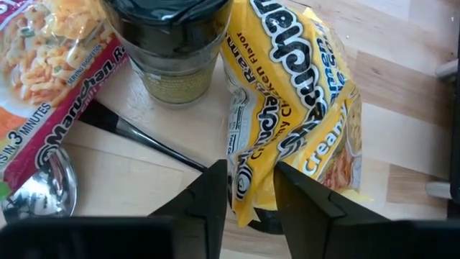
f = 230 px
<question>Towing the black lid at column 169, row 43 and the spoon at column 36, row 191 away from the lens together, is the spoon at column 36, row 191 the trailing one?</question>
<answer>no</answer>
<question>If the spoon at column 36, row 191 were turned to face away from the yellow Maruchan ramen packet at column 288, row 93, which way would it face in the image, right or left?</question>
<answer>left</answer>
<question>Which side of the black lid at column 169, row 43, right or left in the image, would need padding to protect it from a sideways knock against the yellow Maruchan ramen packet at column 288, row 93?</question>
<answer>right</answer>
<question>Coming at the red ramen packet at column 49, row 79 from the side opposite the gripper: is that from the left or right in the image?</question>
<answer>left</answer>
<question>If a divider were set up midway between the black lid at column 169, row 43 and the red ramen packet at column 49, row 79, which compartment would the red ramen packet at column 49, row 79 end up in, from the camera's view: right or left?</question>
<answer>left</answer>
